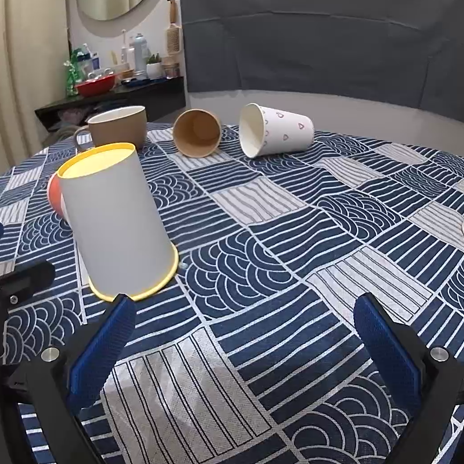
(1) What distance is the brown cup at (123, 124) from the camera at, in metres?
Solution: Around 0.37 metres.
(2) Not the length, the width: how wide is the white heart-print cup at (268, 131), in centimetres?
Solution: Around 6 centimetres.
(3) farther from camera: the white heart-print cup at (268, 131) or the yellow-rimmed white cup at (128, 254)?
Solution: The white heart-print cup.
